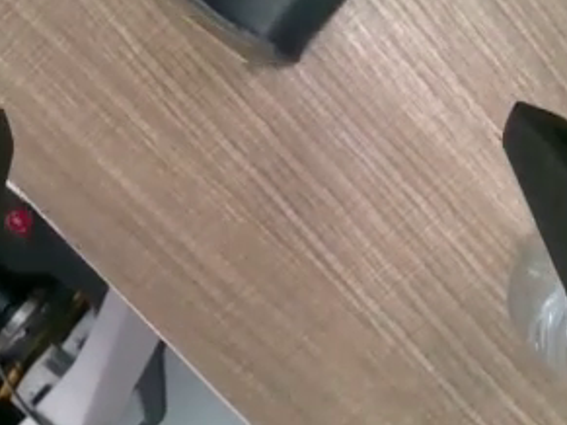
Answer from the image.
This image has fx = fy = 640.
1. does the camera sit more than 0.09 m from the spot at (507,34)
Yes
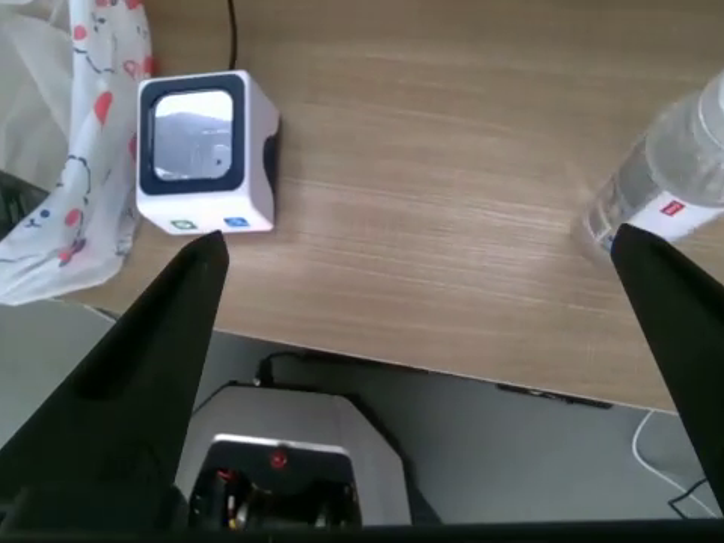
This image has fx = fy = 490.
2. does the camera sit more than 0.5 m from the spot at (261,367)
Yes
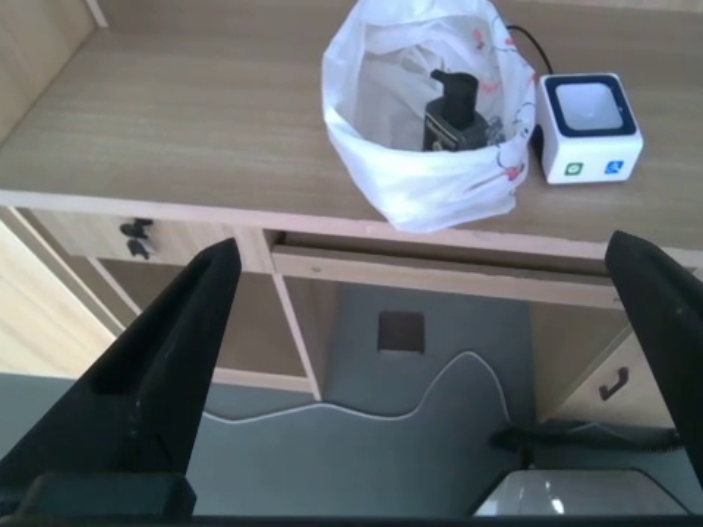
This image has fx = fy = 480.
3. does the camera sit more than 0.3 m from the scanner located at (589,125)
Yes
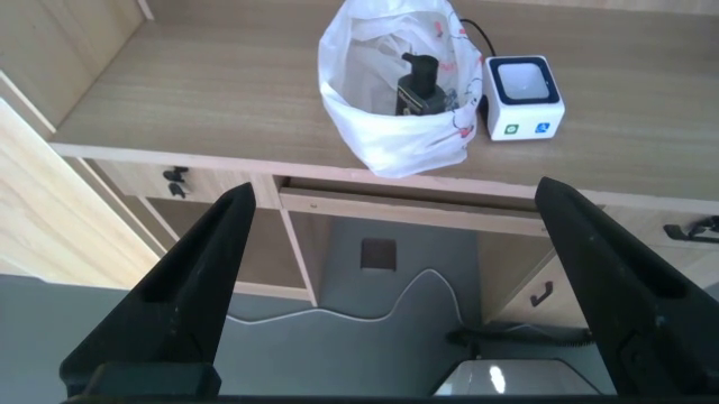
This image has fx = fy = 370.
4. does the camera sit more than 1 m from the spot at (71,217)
No
